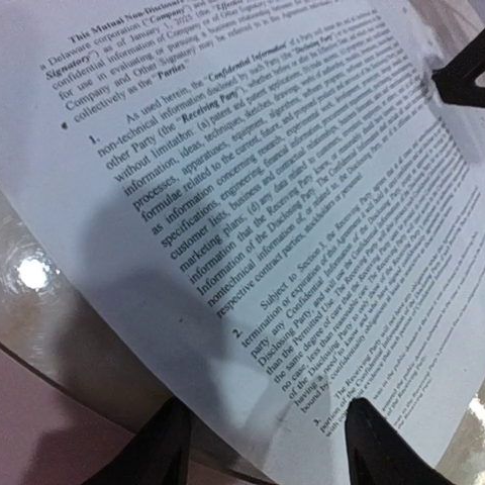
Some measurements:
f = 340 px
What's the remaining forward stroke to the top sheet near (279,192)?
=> Approx. 0.049 meters.
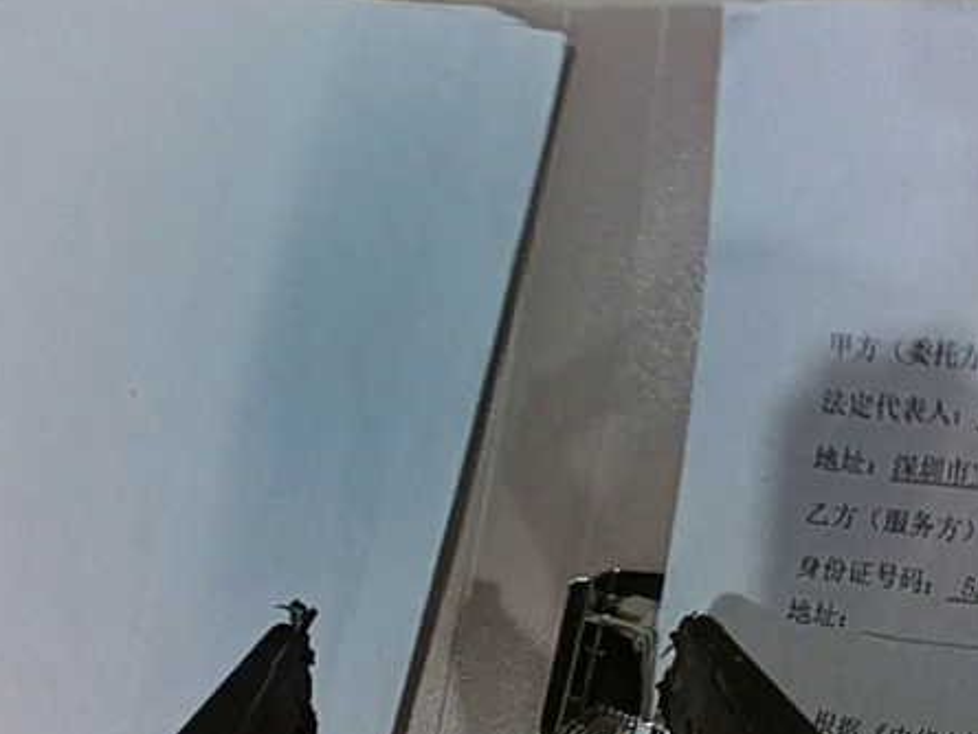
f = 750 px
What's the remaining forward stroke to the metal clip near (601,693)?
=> Approx. 0.013 meters.
